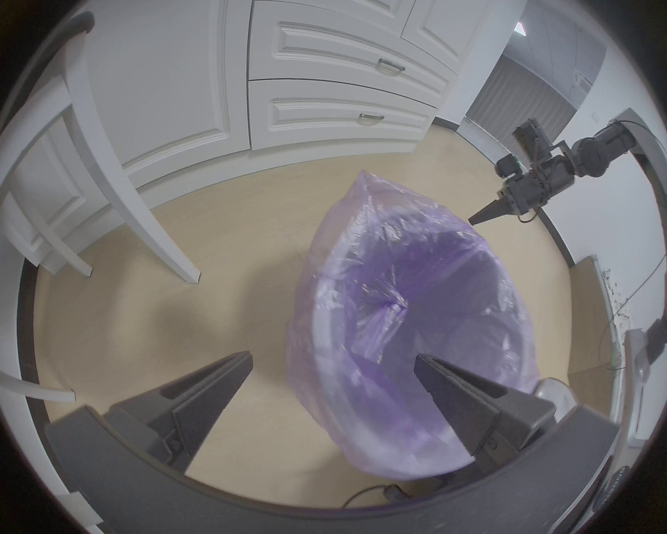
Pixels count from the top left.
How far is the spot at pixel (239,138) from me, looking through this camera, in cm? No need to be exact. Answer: 36cm.
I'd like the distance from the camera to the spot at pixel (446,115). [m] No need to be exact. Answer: 1.36m.
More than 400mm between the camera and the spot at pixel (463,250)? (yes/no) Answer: No.
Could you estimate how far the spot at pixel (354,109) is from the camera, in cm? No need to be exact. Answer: 44cm.
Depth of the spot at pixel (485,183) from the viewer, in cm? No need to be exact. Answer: 96cm.
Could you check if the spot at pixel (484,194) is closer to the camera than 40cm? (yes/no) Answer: No.
